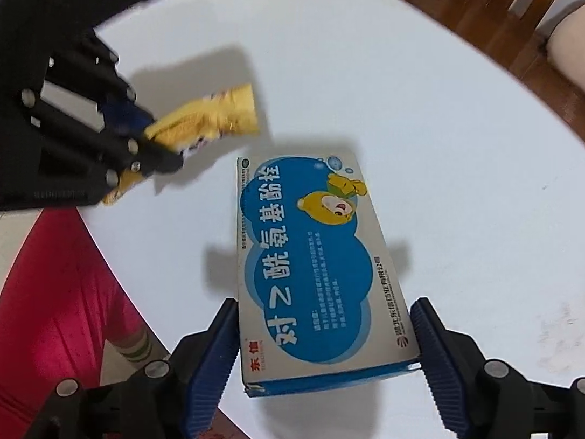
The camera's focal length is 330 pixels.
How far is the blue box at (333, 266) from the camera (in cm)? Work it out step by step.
True size ≈ 5.8 cm
Edges: (238, 274), (392, 262)
Size in pixels = √((392 - 238)² + (274 - 262)²) = 154 px
Depth = focal length × true size / size in pixels = 330 × 5.8 / 154 = 12.4 cm
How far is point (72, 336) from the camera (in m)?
0.298
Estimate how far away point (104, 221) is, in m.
0.258
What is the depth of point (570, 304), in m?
0.268
